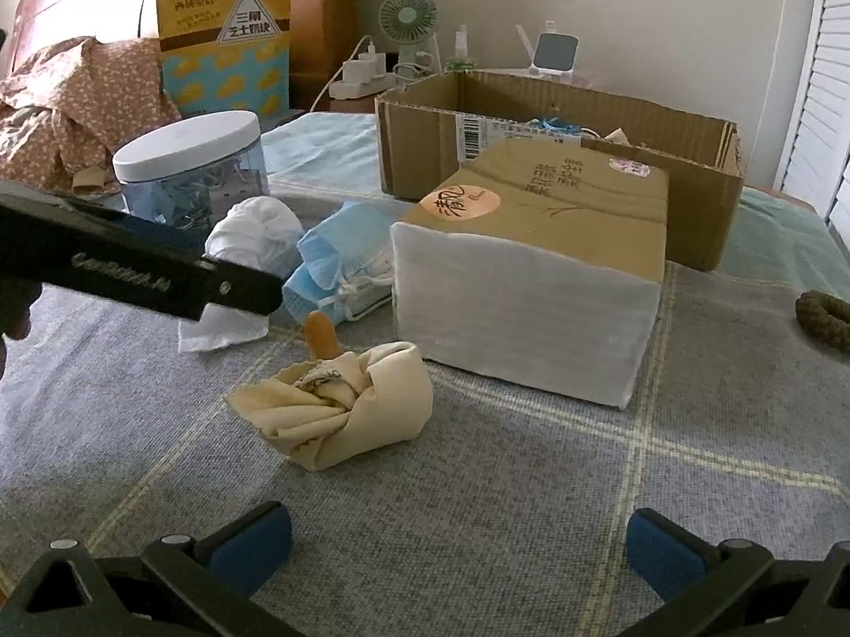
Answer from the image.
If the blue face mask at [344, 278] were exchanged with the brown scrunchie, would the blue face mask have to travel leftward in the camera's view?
No
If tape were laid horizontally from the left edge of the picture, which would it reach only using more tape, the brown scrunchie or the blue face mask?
The brown scrunchie
